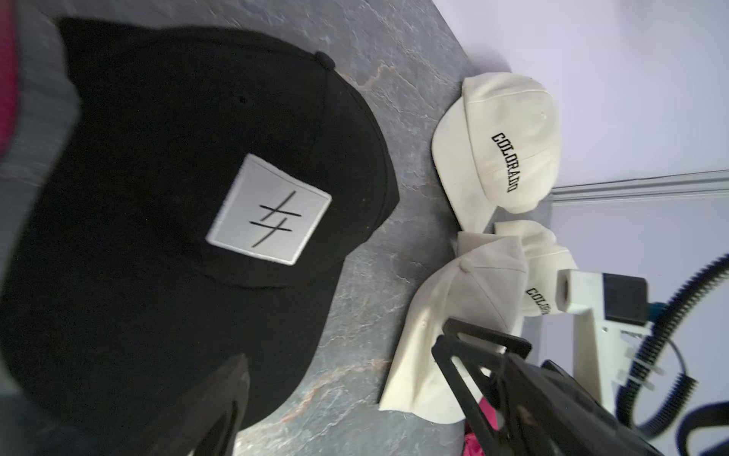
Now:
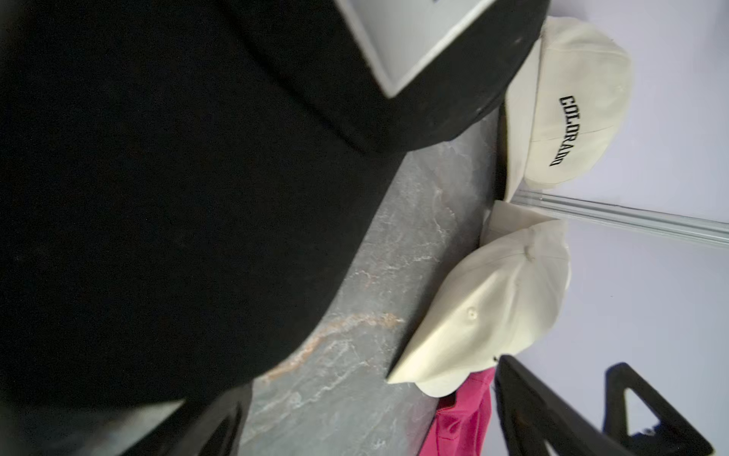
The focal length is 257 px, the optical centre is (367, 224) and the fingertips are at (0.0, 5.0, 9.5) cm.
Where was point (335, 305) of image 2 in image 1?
[319, 365]
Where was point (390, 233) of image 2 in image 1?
[353, 303]
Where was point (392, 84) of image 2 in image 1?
[289, 260]
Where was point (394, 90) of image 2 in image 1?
[292, 258]
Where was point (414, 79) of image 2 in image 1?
[301, 253]
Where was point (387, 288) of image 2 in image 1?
[366, 341]
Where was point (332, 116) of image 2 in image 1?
[264, 282]
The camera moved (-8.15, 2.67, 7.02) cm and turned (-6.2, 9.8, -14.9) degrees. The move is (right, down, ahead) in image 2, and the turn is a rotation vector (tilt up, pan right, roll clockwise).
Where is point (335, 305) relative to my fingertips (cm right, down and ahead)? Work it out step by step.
Match in image 1: (319, 365)
Lens distortion: small
Corrected for the turn = (319, 365) rotated by (6.2, -9.8, 14.9) degrees = (243, 315)
Disparity in x = 243 - 335 = -92 px
Pixels from centre = 243 - 367 = -124 px
Depth = (focal length × move right - pixels from centre × move ahead) / disparity = (257 × (-8.15) - (-124) × 7.02) / (-92) = (-2094.55 - (-870.48)) / (-92) = -1224.07 / (-92) = 13.3 cm
Right of the camera ≈ -1.7 cm
Down from the camera ≈ 3.9 cm
From the fingertips = (right, down, depth) - fingertips = (-1.7, 3.9, 13.3) - (0.0, 5.0, 9.5) = (-1.7, -1.1, 3.8) cm
Between the fingers? no
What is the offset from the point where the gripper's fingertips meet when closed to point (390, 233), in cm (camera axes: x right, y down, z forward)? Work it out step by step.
Match in image 1: (353, 303)
Lens distortion: small
Corrected for the turn = (353, 303) rotated by (6.2, -9.8, 14.9) degrees = (293, 264)
Disparity in x = 293 - 390 = -97 px
Pixels from centre = 293 - 367 = -74 px
Depth = (focal length × move right - pixels from centre × move ahead) / disparity = (257 × (-8.15) - (-74) × 7.02) / (-97) = (-2094.55 - (-519.48)) / (-97) = -1575.07 / (-97) = 16.2 cm
Right of the camera = (x - centre x) × depth / focal length = (390 - 367) × 16.2 / 257 = 1.4 cm
Down from the camera = (y - centre y) × depth / focal length = (233 - 224) × 16.2 / 257 = 0.6 cm
From the fingertips = (right, down, depth) - fingertips = (1.4, 0.6, 16.2) - (0.0, 5.0, 9.5) = (1.4, -4.4, 6.7) cm
Between the fingers? no
